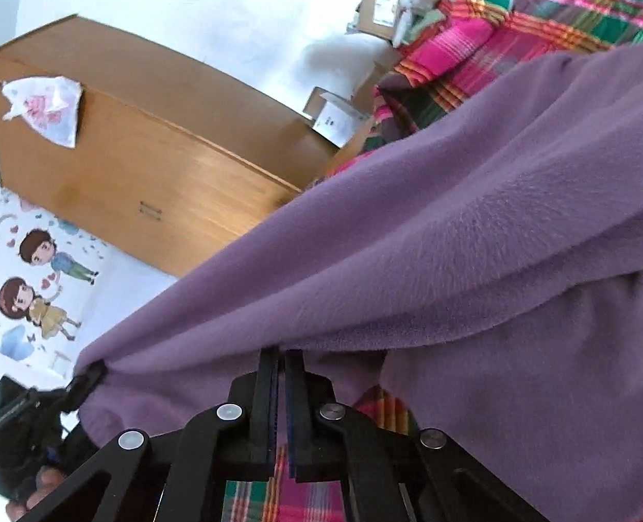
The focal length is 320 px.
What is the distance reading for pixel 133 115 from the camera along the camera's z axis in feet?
2.700

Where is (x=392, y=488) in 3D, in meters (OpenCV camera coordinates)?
(0.016, 0.045, 0.051)

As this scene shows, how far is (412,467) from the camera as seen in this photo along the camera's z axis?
6.4 centimetres

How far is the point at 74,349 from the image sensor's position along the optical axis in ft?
3.355

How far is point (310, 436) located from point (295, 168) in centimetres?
112.6

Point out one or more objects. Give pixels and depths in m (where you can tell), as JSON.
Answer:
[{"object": "wooden wardrobe", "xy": [142, 158], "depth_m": 0.949}, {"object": "purple fleece garment", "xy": [466, 246]}]

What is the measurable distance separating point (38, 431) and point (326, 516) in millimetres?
245

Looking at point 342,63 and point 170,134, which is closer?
point 170,134

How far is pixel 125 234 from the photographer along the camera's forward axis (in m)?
1.255

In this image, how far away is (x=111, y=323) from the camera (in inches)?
46.65

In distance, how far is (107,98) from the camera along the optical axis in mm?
762

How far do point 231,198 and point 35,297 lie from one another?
3.395ft

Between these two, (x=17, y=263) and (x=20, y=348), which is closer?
(x=20, y=348)

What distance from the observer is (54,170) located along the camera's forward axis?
956 mm

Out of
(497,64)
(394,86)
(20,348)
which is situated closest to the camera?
(497,64)

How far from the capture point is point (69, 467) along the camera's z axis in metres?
0.175

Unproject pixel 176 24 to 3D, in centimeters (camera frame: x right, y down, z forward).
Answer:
(-60.7, -107.4, 102.3)

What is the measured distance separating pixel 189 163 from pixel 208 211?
216 millimetres
